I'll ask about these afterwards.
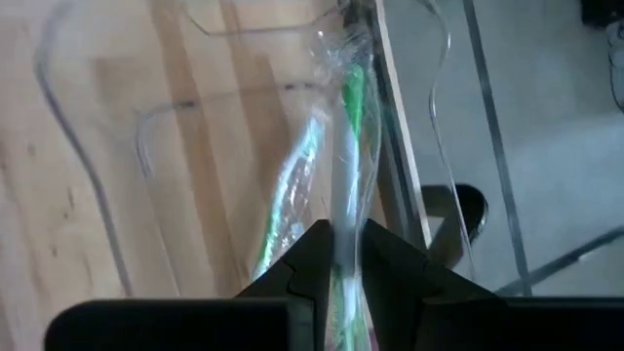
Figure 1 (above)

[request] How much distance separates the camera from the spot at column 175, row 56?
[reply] Somewhere near 8.0 inches.
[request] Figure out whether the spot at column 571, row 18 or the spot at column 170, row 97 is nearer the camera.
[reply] The spot at column 170, row 97 is the nearer one.
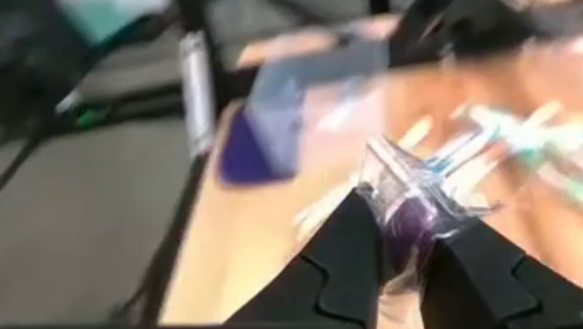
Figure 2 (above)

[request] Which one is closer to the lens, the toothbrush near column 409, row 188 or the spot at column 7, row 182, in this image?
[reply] Pretty sure it's the toothbrush near column 409, row 188.
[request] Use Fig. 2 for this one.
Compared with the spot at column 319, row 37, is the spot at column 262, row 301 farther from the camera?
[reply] no
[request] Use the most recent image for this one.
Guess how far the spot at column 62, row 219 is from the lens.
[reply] Its depth is about 79.6 inches.
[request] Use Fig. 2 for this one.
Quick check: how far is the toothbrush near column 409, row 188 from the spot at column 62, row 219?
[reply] Around 82.7 inches.
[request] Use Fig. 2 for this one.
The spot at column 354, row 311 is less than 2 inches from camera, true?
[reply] no
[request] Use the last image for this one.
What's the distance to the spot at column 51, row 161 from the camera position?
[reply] Depth: 95.6 inches.
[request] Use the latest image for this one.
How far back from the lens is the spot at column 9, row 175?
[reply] It's 95.8 inches away.
